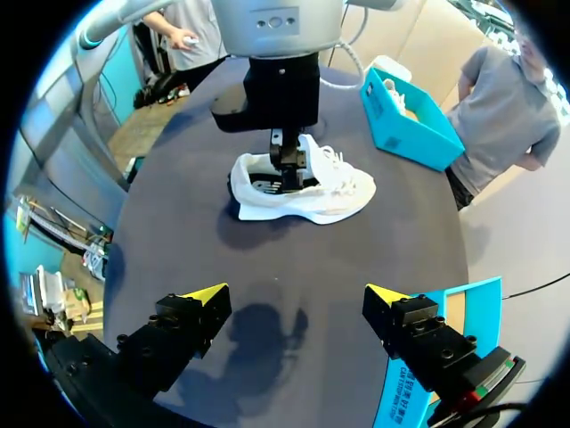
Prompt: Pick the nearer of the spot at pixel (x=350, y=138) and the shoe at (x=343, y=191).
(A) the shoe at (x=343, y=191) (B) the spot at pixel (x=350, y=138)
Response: (A) the shoe at (x=343, y=191)

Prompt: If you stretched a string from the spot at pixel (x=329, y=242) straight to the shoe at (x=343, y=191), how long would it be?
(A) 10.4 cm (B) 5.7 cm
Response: (A) 10.4 cm

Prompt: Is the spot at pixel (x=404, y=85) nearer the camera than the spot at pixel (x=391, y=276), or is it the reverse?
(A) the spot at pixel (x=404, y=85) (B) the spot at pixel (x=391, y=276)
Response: (B) the spot at pixel (x=391, y=276)

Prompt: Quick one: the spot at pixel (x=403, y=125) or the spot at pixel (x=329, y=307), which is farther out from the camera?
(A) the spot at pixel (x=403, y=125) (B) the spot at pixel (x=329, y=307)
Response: (A) the spot at pixel (x=403, y=125)

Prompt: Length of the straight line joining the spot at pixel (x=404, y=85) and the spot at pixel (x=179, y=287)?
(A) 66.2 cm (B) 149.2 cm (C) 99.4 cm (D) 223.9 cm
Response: (C) 99.4 cm

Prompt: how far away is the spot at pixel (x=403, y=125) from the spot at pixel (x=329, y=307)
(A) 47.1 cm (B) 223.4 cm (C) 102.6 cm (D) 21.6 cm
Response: (A) 47.1 cm

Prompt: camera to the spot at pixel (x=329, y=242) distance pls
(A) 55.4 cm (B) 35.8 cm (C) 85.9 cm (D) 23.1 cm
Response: (B) 35.8 cm

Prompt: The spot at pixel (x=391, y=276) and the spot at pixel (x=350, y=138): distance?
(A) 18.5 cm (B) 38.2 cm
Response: (B) 38.2 cm

